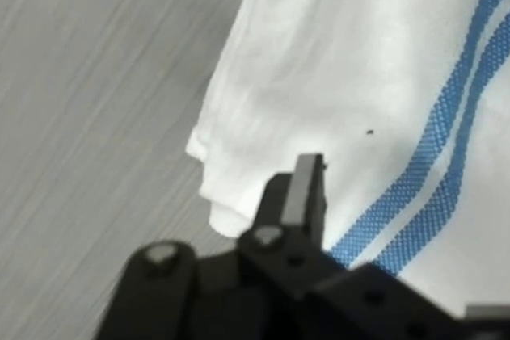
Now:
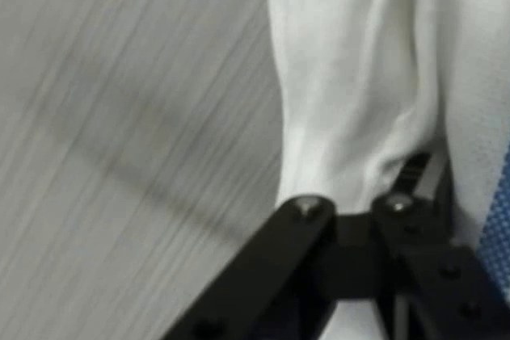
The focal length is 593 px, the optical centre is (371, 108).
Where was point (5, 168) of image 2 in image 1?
[87, 63]
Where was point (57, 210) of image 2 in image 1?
[125, 100]
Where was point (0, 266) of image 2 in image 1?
[76, 138]
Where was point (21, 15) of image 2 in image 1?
out of view
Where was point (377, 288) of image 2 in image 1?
on the gripper
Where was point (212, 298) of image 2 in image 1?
on the gripper
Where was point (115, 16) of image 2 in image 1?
out of view
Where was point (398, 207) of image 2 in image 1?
on the gripper
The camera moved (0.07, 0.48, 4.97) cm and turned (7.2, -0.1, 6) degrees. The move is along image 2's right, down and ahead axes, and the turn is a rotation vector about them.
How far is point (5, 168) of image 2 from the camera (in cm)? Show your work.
In image 1: (87, 63)
Lens distortion: small
Corrected for the turn = (87, 63) rotated by (-7.2, 0.1, -6) degrees = (89, 167)
Parallax in x = 89 - 5 = 84 px
Pixels from centre = 89 - 371 = -282 px
Depth = (focal length * move right - pixels from centre * move ahead) / parallax = (593 * 0.07 - (-282) * 4.97) / 84 = (41.51 - (-1401.54)) / 84 = 1443.05 / 84 = 17.2 cm
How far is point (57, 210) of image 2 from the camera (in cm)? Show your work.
In image 1: (125, 100)
Lens distortion: small
Corrected for the turn = (125, 100) rotated by (-7.2, 0.1, -6) degrees = (128, 201)
Parallax in x = 128 - 57 = 71 px
Pixels from centre = 128 - 371 = -243 px
Depth = (focal length * move right - pixels from centre * move ahead) / parallax = (593 * 0.07 - (-243) * 4.97) / 71 = (41.51 - (-1207.71)) / 71 = 1249.22 / 71 = 17.6 cm
